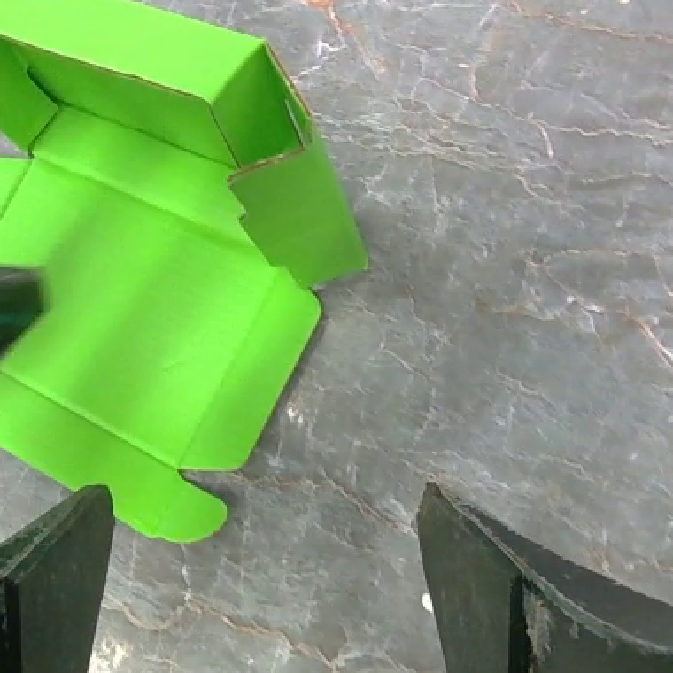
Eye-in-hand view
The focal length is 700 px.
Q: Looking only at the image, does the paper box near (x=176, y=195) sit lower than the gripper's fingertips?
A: nope
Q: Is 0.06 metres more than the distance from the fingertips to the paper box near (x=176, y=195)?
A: nope
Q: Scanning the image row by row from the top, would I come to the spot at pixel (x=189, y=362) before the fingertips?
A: yep
